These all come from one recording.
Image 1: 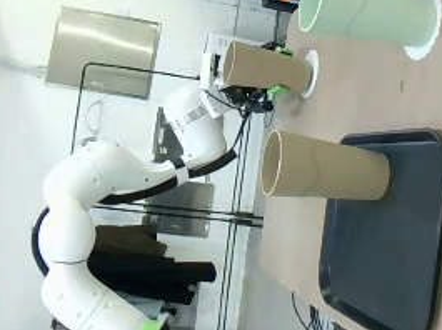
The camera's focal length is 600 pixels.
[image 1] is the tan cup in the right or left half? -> Right
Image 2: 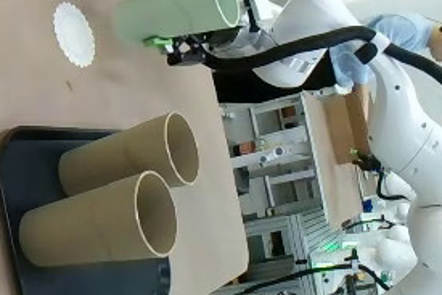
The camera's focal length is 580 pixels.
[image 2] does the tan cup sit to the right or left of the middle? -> Left
